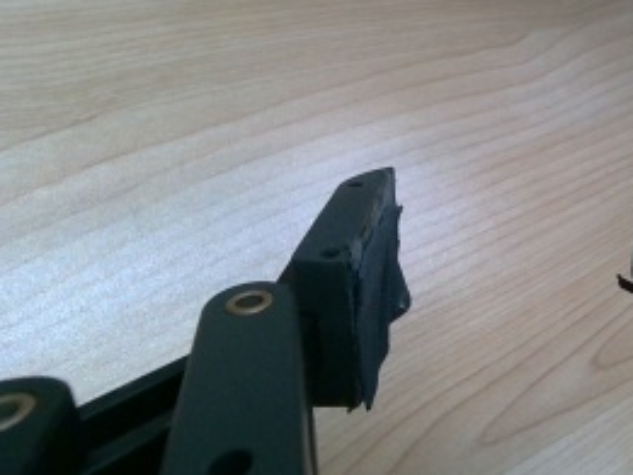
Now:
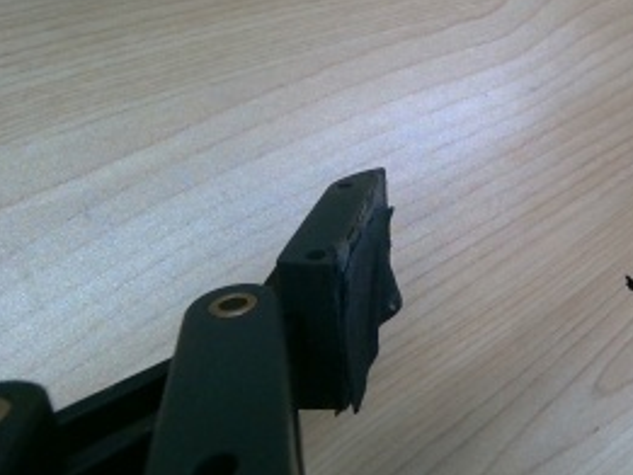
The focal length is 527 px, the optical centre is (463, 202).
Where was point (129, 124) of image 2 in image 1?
[218, 102]
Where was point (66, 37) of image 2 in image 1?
[174, 31]
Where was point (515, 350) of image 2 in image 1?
[524, 320]
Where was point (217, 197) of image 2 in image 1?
[283, 166]
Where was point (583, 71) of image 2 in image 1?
[590, 97]
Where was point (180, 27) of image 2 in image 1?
[262, 32]
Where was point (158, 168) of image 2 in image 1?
[238, 139]
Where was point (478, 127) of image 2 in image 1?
[500, 133]
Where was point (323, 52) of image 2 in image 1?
[374, 61]
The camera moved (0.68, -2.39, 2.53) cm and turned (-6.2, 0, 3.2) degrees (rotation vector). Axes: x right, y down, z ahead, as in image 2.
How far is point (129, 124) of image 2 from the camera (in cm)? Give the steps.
Match in image 1: (218, 102)
Lens distortion: small
With the camera's turn undone = (218, 102) rotated by (6.2, 0, -3.2) degrees = (205, 56)
Shift in x = 205 − 129 = 76 px
Pixels from centre = 205 − 463 = -258 px
Depth = (focal length × move right − pixels from centre × move ahead) / shift = (527 × 0.68 − (-258) × 2.53) / 76 = (358.36 − (-652.74)) / 76 = 1011.1 / 76 = 13.3 cm
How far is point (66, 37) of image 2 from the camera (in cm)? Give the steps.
Match in image 1: (174, 31)
Lens distortion: small
With the camera's turn undone = (174, 31) rotated by (6.2, 0, -3.2) degrees = (151, -17)
Shift in x = 151 − 66 = 85 px
Pixels from centre = 151 − 463 = -312 px
Depth = (focal length × move right − pixels from centre × move ahead) / shift = (527 × 0.68 − (-312) × 2.53) / 85 = (358.36 − (-789.36)) / 85 = 1147.72 / 85 = 13.5 cm
